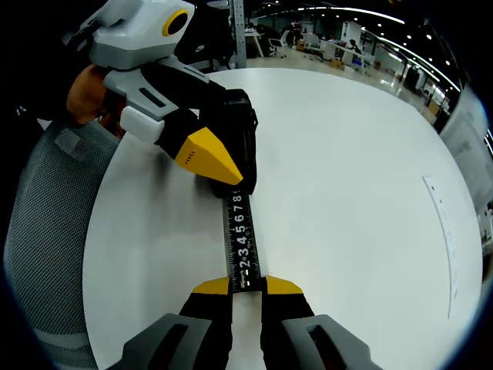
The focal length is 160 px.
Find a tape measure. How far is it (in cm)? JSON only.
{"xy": [245, 277], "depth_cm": 10.7}
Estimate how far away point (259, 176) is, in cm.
17.6
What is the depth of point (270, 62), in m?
2.275
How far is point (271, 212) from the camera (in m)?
0.156
